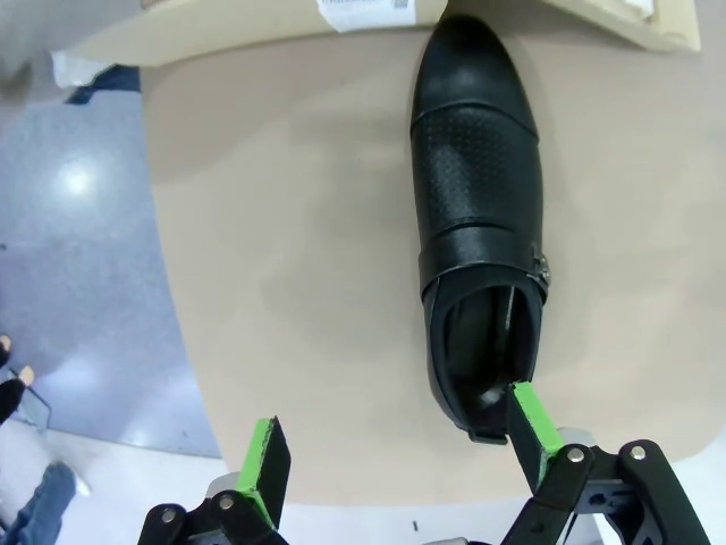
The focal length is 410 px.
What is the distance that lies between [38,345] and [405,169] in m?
1.984

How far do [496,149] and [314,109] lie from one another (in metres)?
0.127

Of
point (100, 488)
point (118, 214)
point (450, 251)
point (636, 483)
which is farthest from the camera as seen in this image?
point (100, 488)

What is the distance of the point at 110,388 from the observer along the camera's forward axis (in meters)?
1.491

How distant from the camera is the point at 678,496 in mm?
68

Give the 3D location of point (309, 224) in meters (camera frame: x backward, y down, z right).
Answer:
(-0.297, -0.052, -0.045)

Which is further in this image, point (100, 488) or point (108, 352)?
point (100, 488)

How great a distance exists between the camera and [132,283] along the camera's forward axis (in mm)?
1283

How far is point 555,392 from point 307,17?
354 mm

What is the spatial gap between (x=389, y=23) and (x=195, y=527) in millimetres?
273

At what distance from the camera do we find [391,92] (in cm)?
25.8

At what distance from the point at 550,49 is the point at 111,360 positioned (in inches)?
68.44

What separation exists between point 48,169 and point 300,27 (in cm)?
149.0

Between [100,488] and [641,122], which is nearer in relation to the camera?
[641,122]

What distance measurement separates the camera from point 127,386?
4.830 feet

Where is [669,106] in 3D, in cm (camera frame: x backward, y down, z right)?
(-24.0, -15.0, 23.9)

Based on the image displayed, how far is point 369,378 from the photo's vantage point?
0.345 metres

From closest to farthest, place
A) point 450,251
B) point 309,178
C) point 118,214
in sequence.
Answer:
point 450,251 < point 309,178 < point 118,214

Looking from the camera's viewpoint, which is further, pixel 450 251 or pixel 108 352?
pixel 108 352

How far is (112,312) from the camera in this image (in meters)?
1.337

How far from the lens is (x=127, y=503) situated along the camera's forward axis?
1.745m

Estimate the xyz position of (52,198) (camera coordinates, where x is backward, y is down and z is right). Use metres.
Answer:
(-1.175, -0.359, -1.183)

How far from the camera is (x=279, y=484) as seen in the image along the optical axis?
0.371 feet
